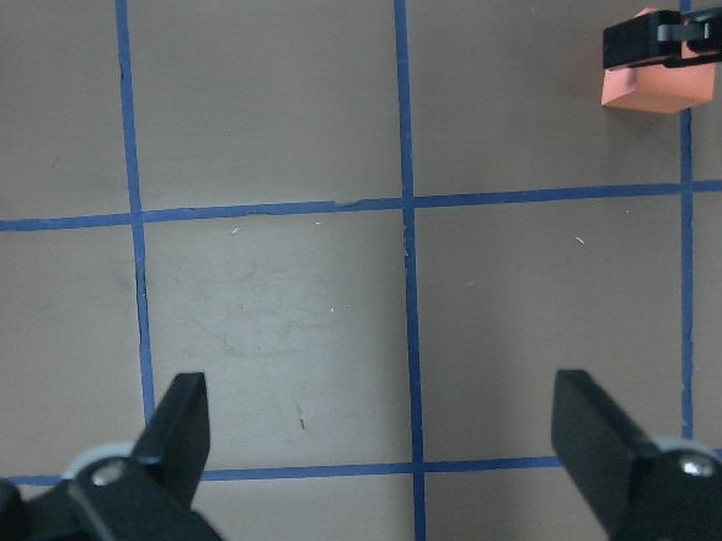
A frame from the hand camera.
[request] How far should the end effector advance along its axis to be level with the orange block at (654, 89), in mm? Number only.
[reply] 299
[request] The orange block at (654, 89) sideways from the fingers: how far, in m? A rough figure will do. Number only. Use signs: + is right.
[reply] 0.22
